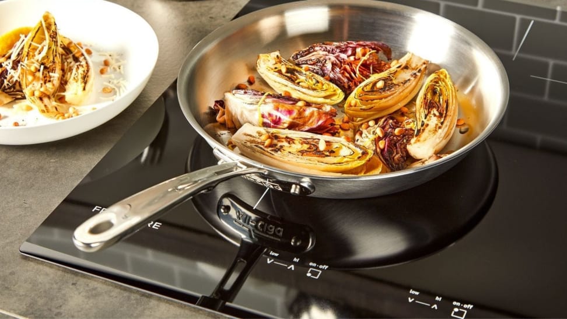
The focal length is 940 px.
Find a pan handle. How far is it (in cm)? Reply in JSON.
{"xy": [150, 205], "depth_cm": 66.8}
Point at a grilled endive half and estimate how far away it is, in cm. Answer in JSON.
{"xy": [300, 150], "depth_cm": 77.1}
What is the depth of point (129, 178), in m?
0.800
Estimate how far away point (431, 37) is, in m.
0.904
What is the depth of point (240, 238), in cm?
73.4
